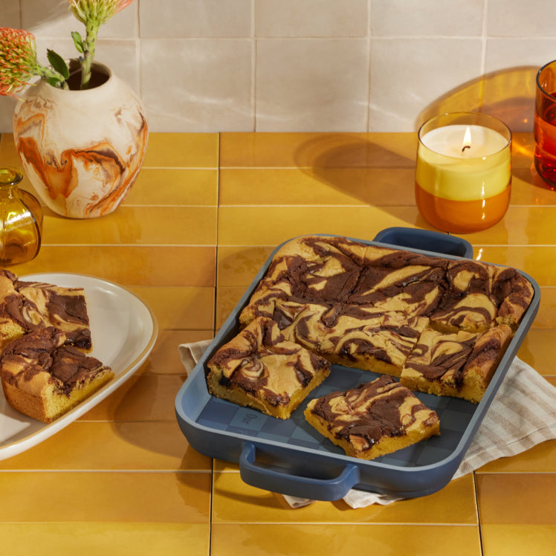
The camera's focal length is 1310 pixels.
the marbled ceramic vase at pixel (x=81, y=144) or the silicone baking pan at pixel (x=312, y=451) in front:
silicone baking pan
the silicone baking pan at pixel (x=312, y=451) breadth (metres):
0.25
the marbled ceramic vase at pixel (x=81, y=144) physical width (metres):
0.15
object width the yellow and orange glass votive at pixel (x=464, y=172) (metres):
0.09
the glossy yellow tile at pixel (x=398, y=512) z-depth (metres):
1.00
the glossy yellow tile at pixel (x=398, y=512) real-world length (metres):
0.20
